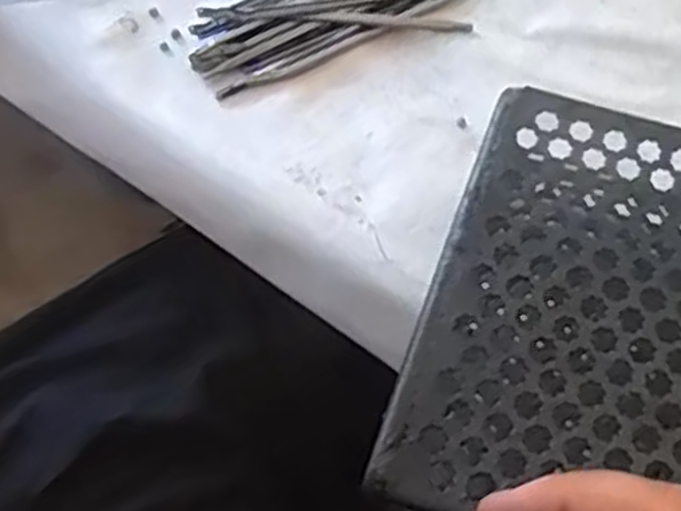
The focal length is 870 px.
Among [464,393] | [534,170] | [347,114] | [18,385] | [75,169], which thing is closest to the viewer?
[464,393]

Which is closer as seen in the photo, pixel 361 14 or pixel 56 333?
pixel 361 14

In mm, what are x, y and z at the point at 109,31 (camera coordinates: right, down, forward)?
(-115, -113, 466)

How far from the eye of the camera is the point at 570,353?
25.4 centimetres

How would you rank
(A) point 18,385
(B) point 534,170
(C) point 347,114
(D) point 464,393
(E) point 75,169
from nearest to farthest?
(D) point 464,393, (B) point 534,170, (C) point 347,114, (A) point 18,385, (E) point 75,169

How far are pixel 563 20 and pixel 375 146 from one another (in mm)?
116

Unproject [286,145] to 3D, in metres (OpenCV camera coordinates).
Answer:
(-0.024, -0.052, 0.422)

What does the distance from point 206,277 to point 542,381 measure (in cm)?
29.1

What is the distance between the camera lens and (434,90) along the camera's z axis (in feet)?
1.387

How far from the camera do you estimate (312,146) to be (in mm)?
417

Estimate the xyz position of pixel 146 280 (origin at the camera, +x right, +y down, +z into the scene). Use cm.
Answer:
(-10.8, 1.5, 51.6)

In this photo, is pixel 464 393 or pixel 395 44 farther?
pixel 395 44

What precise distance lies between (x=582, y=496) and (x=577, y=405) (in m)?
0.072

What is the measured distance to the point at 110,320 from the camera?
1.632 feet

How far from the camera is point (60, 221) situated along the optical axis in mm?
1045

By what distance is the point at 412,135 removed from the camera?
0.414 meters

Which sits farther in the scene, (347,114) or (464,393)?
(347,114)

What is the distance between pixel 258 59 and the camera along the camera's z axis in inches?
17.42

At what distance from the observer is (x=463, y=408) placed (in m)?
0.250

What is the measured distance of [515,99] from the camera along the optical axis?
0.967 ft

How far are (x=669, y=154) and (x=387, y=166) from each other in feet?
0.509

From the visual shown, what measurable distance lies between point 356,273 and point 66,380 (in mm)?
178

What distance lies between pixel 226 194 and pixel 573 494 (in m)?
0.277
